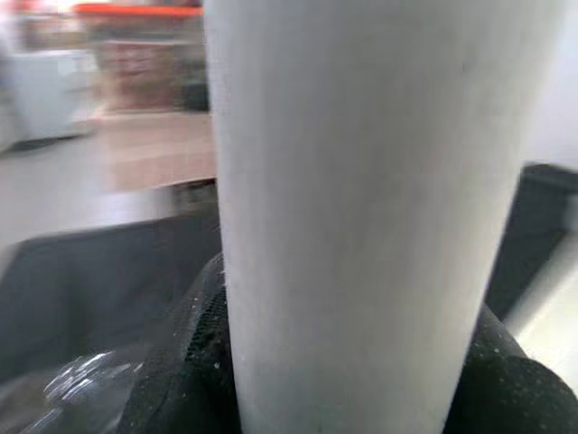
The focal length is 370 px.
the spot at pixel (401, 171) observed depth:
0.047 metres
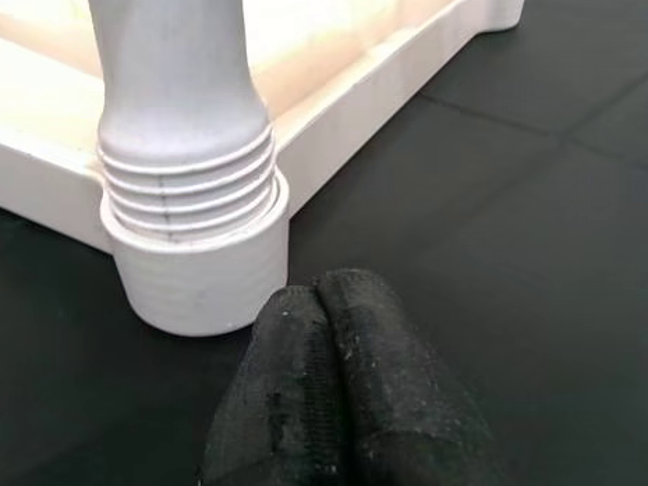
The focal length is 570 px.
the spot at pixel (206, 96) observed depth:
0.128 metres
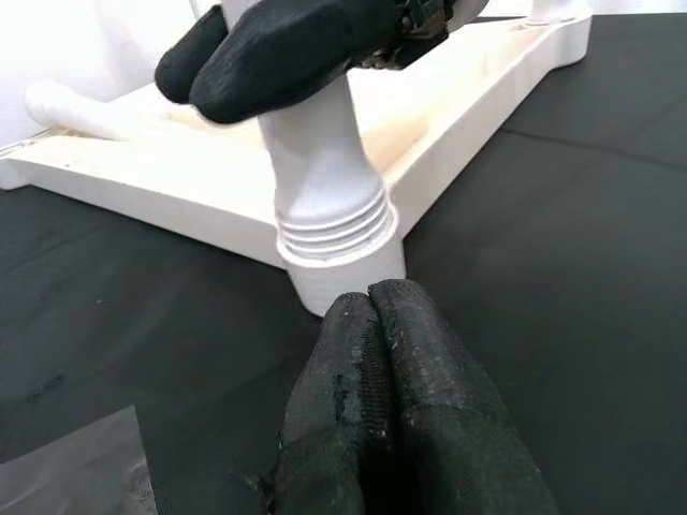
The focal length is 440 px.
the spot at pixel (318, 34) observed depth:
0.096 metres
